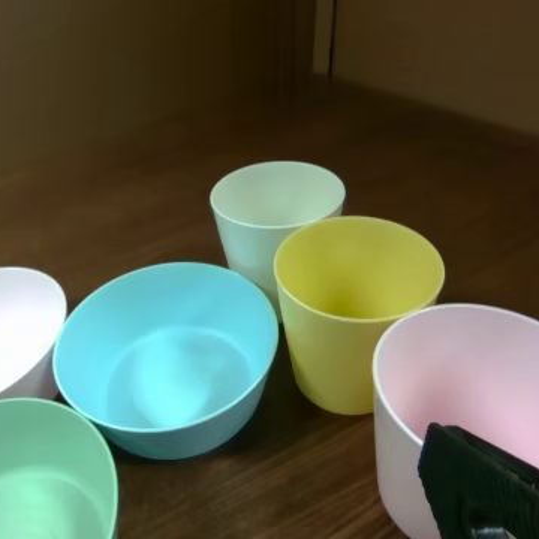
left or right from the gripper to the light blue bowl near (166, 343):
left
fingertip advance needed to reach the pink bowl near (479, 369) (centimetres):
9.8
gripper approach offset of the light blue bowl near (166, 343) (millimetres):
193
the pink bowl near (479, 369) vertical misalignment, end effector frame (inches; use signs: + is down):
2.1
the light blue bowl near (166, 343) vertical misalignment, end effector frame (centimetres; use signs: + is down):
10.4
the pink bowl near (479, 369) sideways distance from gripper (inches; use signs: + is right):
4.7
